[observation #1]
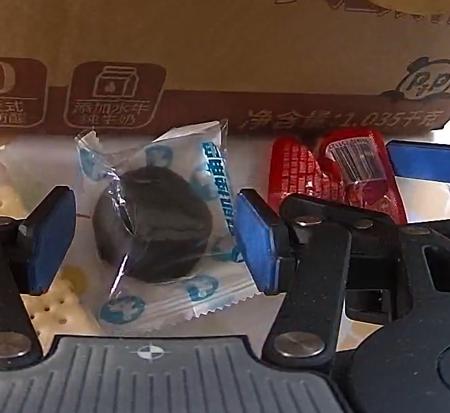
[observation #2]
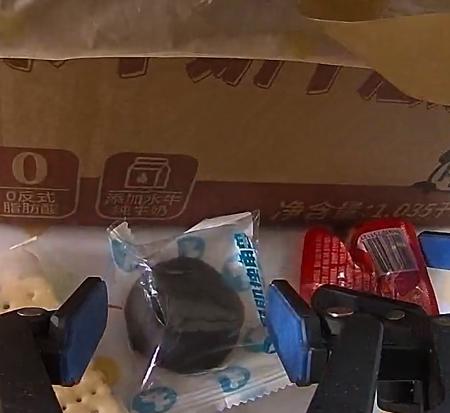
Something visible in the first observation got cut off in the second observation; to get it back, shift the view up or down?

down

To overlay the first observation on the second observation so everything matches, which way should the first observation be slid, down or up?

down

